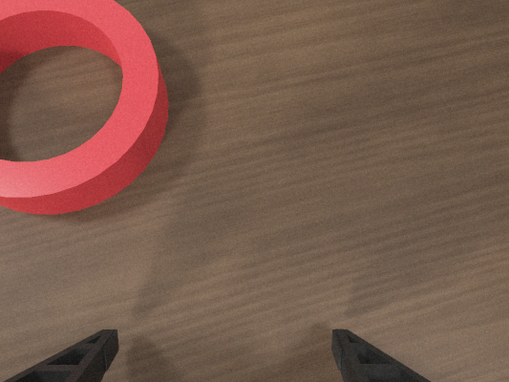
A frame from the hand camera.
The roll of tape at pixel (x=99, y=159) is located 3.6 inches from the end effector's fingertips.
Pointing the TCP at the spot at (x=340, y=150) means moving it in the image up.
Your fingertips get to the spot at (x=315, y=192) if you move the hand 1.6 inches to the right, 2.1 inches up and 1.7 inches forward.
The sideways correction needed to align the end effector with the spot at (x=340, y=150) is 2.2 inches to the right.
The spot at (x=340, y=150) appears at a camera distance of 8.1 inches.
